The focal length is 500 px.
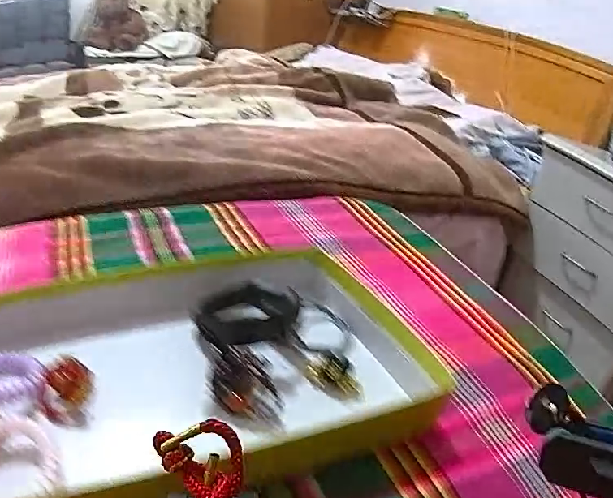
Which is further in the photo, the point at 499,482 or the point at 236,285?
the point at 236,285

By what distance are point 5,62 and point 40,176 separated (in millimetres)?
2070

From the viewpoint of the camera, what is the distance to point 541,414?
0.171 meters

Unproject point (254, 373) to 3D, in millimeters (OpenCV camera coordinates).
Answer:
(-26, 63, 246)

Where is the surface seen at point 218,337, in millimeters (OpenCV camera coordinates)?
(-49, 49, 272)

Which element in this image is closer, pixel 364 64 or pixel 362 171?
pixel 362 171

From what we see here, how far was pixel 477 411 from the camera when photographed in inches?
11.01

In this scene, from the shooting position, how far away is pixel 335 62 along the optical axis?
6.394 ft

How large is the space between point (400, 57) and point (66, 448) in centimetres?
213.8

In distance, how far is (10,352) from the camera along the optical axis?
240 mm

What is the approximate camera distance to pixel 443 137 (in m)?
1.210

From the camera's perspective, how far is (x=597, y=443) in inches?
5.58

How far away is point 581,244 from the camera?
99.8 centimetres

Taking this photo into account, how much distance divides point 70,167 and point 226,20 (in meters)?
2.182

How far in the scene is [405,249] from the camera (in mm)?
464

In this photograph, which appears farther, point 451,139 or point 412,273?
point 451,139

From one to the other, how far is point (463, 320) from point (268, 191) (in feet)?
1.621

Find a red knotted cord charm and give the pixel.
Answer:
(203, 460)
